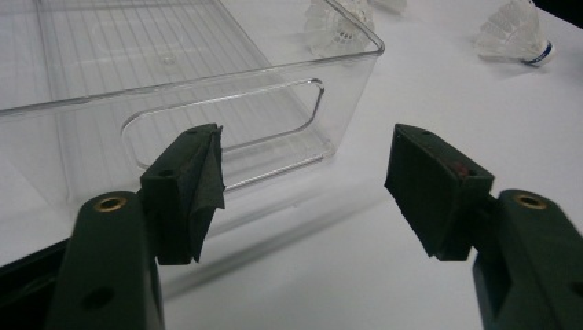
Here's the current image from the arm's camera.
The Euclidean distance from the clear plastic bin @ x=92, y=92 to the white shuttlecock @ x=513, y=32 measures forty-three centimetres.
